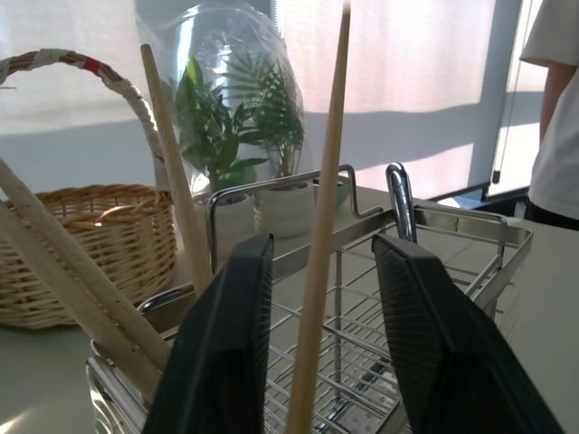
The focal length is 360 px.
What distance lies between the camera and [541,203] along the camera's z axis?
805mm

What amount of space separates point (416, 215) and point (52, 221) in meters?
0.196

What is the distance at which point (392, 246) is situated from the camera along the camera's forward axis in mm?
90

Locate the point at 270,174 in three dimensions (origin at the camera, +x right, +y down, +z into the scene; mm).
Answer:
(-30, -69, 562)

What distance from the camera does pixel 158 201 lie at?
38.1 centimetres

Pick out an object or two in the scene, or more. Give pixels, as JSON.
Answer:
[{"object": "wooden chopsticks", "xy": [173, 190]}]

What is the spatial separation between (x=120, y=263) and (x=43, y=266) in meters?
0.220

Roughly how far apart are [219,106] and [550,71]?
78.7cm

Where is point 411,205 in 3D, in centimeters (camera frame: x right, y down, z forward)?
(7.9, -0.8, 23.0)

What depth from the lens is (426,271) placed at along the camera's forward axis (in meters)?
0.075

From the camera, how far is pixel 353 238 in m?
0.219

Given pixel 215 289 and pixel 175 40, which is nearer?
pixel 215 289

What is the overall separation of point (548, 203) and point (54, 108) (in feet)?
3.297

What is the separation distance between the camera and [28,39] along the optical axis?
1.857 feet

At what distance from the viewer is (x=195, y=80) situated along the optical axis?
46.3cm

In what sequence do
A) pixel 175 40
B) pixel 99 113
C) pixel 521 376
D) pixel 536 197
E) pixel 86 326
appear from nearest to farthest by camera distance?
1. pixel 521 376
2. pixel 86 326
3. pixel 175 40
4. pixel 99 113
5. pixel 536 197

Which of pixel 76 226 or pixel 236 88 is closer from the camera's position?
pixel 76 226

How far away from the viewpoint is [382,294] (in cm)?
9.4
